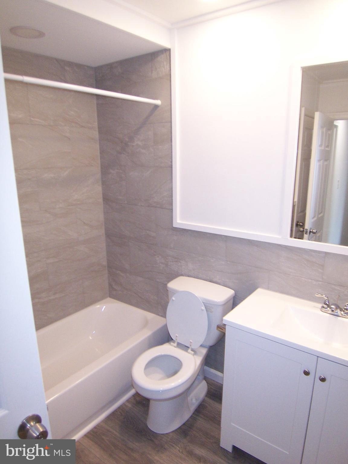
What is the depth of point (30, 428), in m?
0.823
